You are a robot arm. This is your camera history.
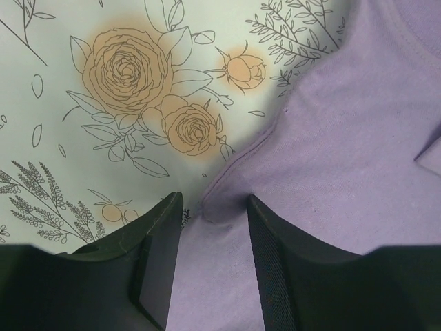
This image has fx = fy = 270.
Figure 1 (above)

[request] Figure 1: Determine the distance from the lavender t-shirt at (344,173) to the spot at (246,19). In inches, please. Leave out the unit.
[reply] 4
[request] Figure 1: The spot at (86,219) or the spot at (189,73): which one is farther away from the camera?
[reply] spot at (86,219)
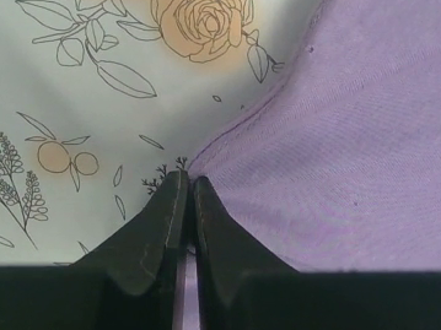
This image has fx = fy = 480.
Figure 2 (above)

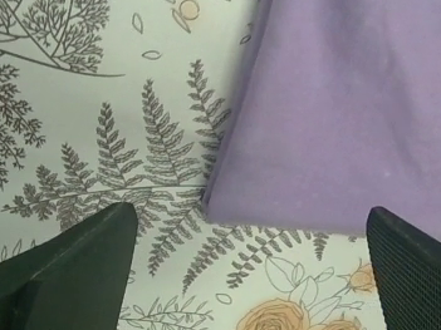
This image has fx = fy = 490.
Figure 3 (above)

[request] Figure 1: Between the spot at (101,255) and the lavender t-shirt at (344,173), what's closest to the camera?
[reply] spot at (101,255)
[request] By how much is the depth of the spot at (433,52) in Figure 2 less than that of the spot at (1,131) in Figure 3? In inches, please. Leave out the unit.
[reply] 1
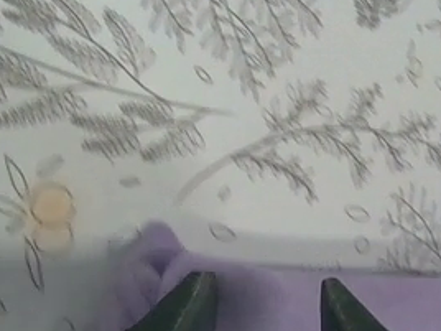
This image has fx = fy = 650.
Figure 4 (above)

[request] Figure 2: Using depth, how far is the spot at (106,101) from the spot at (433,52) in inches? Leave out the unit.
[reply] 4
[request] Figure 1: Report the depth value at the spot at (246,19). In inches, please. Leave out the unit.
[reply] 5
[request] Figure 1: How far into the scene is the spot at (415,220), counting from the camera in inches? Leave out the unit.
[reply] 7
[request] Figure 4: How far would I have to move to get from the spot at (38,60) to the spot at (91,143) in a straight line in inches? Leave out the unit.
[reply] 1
